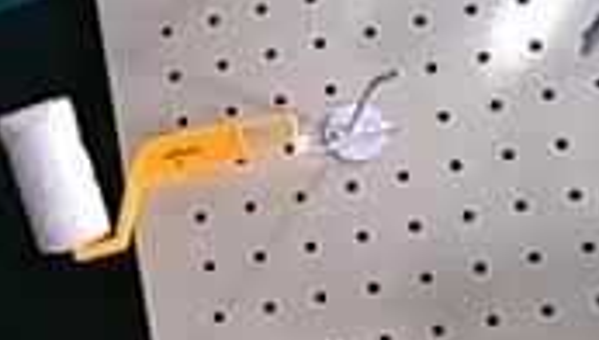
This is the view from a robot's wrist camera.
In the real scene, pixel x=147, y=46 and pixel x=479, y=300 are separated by 9.4 inches, point to point.
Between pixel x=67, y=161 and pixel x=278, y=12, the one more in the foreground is pixel x=67, y=161.
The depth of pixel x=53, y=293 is 16.8 inches.
